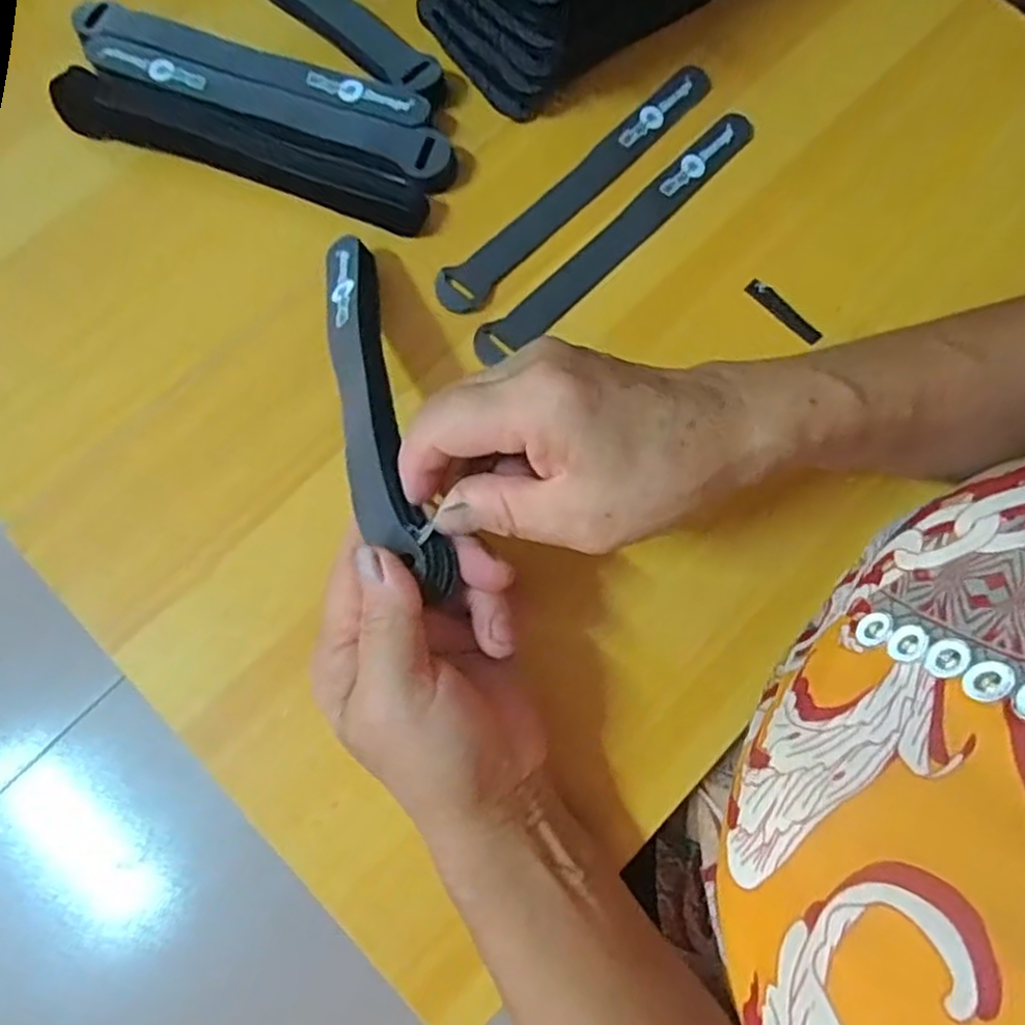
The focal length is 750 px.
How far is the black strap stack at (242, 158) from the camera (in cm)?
37.7
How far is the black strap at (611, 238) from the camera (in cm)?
37.9
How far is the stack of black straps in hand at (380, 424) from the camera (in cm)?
31.0
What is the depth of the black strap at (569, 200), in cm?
38.6
